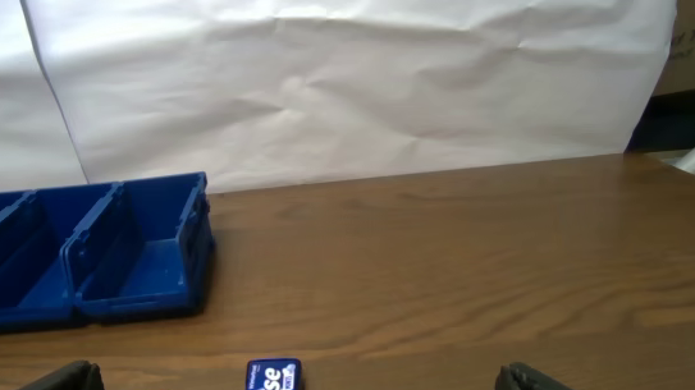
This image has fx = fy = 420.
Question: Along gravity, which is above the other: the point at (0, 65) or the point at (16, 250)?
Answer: It's the point at (0, 65).

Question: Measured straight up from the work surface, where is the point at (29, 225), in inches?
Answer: It's 2.3 in up.

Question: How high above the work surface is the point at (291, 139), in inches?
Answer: It's 2.9 in up.

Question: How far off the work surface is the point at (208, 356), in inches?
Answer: Its height is 0.0 in.

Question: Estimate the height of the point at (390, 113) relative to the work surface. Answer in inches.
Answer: Its height is 3.8 in.

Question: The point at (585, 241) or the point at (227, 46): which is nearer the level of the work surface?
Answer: It's the point at (585, 241).

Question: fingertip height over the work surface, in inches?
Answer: The drop is 6.8 in.

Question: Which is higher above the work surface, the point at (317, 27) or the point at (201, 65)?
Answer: It's the point at (317, 27).

